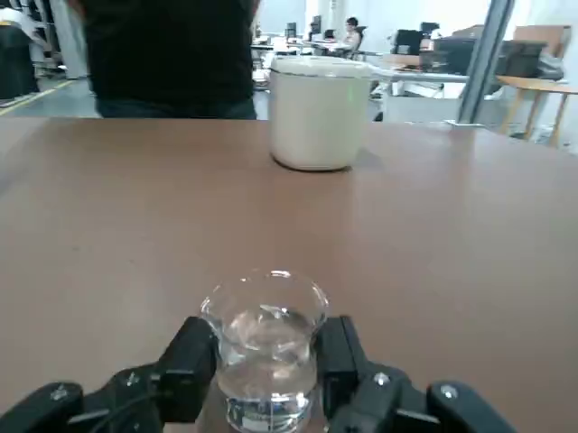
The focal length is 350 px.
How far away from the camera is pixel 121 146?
524 millimetres

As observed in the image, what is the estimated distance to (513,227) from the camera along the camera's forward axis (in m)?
0.365

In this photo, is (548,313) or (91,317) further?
(548,313)

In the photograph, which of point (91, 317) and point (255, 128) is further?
point (255, 128)

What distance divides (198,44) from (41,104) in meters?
4.590

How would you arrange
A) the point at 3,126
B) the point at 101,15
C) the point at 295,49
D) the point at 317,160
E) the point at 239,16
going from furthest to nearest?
the point at 295,49, the point at 239,16, the point at 101,15, the point at 3,126, the point at 317,160

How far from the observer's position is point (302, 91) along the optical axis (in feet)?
1.375

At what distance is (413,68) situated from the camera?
7.760 ft

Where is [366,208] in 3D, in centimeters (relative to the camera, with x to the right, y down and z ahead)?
(8.2, -1.3, 38.3)

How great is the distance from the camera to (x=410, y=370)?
7.78 inches

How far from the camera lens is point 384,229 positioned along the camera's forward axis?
0.346 meters

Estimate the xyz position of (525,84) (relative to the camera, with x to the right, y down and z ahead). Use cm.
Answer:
(145.5, -84.9, 215.7)

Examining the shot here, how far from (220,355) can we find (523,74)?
114.76 inches

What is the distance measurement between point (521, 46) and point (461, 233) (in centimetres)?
256.4

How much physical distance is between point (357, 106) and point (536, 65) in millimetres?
2588

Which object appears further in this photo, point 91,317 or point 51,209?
point 51,209

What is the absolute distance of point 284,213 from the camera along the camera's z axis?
36.3cm

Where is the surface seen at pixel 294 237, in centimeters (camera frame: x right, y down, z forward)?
(0.3, 1.6, 32.1)

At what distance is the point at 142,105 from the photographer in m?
0.737

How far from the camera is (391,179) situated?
1.539 ft

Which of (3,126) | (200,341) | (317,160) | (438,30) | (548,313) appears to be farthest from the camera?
(438,30)

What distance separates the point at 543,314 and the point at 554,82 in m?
2.617

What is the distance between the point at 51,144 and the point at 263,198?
1.166ft
